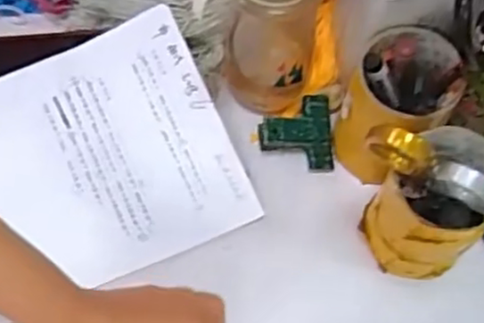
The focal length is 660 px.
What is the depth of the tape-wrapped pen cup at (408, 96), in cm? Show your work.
Opposite edges: (436, 31), (355, 177)
Real span ≈ 13.9 cm
Apparent span = √((436 − 355)² + (177 − 31)²) = 167 px
Distance from the camera = focal length × real span / apparent span = 660 × 13.9 / 167 = 54.9 cm
